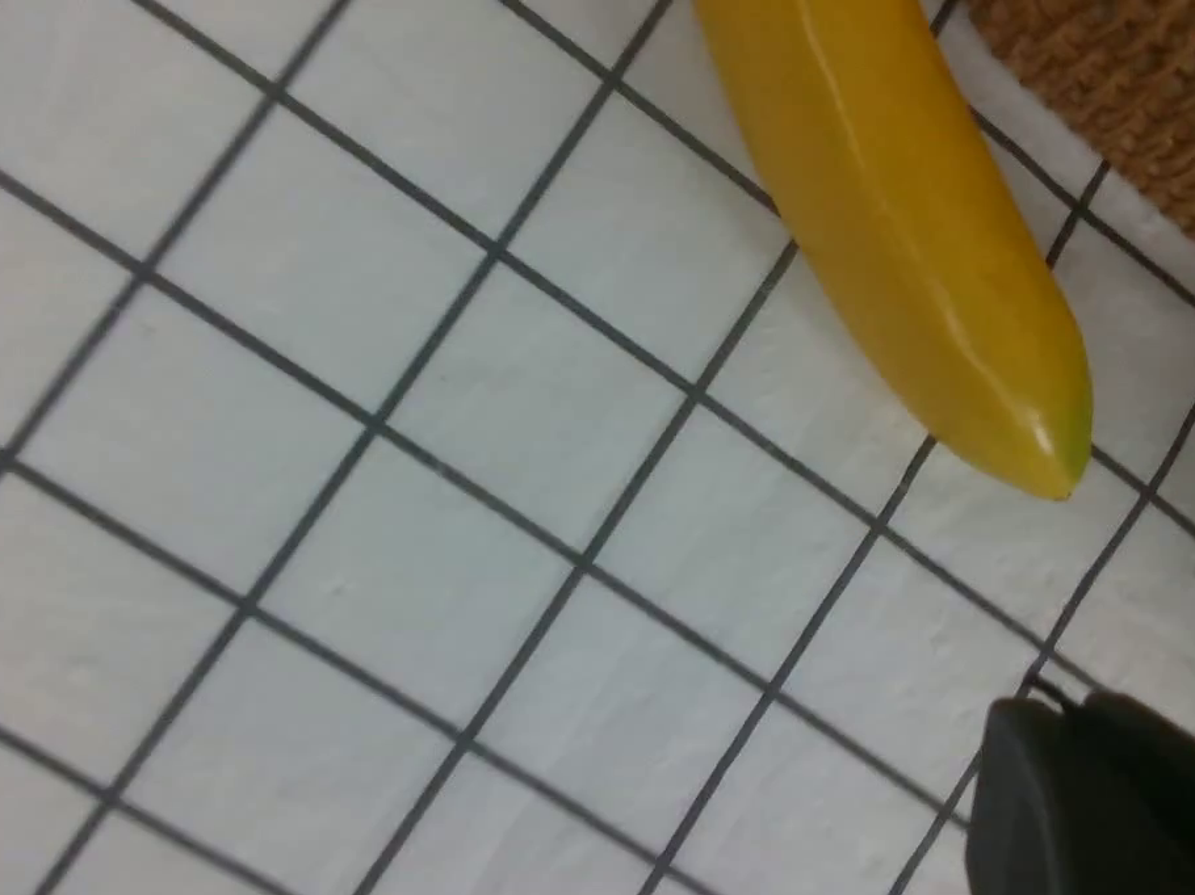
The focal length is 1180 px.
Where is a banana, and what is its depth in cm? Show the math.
Pixel: (906, 248)
Endpoints: (820, 279), (1006, 187)
Apparent size = √((1006 - 820)² + (279 - 187)²) = 208 px
Physical size ≈ 3.8 cm
Distance = focal length · physical size / apparent size = 1180 · 3.8 / 208 = 21.6 cm
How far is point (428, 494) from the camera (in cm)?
22.6
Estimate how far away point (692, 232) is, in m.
0.24
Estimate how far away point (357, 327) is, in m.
0.22
